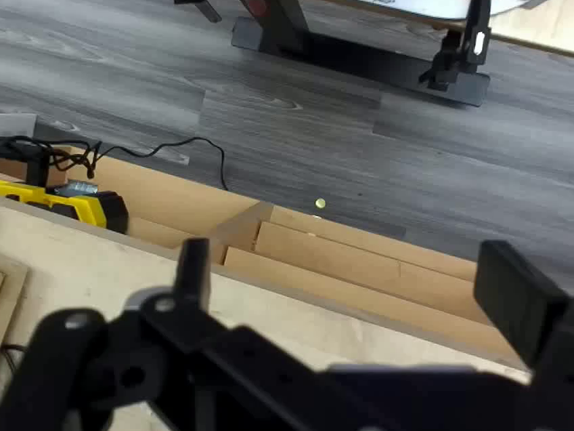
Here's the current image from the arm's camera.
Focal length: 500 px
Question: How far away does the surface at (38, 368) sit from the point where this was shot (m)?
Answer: about 0.090m

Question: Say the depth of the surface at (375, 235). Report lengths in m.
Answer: about 1.318m

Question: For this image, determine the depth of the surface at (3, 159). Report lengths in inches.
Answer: about 33.1in

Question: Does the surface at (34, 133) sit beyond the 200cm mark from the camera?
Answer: no

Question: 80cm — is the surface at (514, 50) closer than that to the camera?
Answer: no

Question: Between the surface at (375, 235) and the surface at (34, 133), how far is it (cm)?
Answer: about 111.6cm

